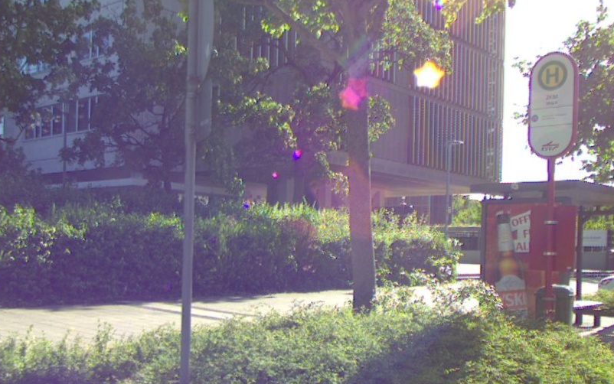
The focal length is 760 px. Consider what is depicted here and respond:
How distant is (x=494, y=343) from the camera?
6.84 meters

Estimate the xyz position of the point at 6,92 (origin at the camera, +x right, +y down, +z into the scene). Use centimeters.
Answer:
(-804, -258, 1961)

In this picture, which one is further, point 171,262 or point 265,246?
point 265,246

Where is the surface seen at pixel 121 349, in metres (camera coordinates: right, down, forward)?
(-1.57, 1.28, 6.23)

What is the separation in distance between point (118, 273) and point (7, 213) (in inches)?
109

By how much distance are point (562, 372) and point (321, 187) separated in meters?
37.6

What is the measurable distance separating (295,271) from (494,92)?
3254 centimetres

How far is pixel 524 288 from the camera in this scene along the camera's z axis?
39.9ft

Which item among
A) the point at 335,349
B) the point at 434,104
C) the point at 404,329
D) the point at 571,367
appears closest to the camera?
the point at 335,349

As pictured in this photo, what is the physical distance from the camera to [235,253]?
1791 centimetres

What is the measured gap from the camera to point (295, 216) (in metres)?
23.3

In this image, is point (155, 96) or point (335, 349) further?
point (155, 96)

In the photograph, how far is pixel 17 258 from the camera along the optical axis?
43.4 feet

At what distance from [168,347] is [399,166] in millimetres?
35312

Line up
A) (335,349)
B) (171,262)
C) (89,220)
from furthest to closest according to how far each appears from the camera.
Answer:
(171,262) > (89,220) > (335,349)

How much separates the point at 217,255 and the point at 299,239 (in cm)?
315

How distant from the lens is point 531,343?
6.98 meters

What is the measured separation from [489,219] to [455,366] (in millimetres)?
6681

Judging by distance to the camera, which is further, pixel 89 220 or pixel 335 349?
pixel 89 220

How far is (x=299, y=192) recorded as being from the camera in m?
29.7

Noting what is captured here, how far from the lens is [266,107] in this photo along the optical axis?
22.5 metres

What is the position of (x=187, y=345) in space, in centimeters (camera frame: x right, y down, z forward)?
(-91, 113, 567)

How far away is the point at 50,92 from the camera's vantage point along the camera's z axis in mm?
19072
